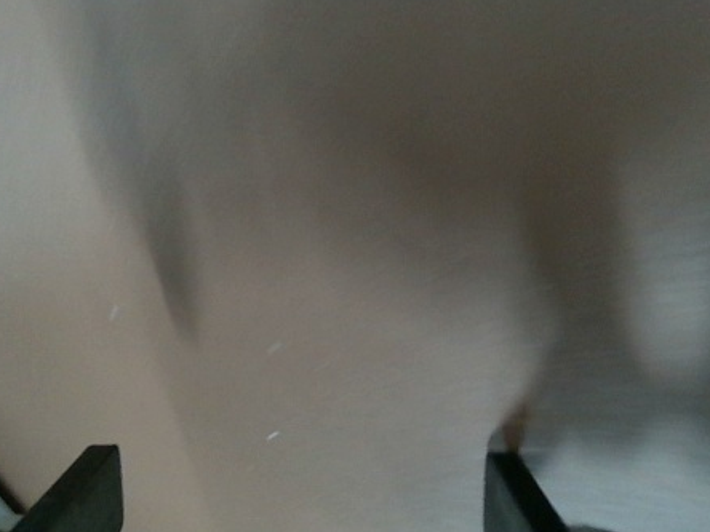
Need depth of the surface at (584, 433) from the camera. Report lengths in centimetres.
13.0 cm
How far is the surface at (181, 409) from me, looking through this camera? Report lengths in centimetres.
19.7 cm
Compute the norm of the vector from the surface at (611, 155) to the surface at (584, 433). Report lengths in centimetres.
6.2 cm
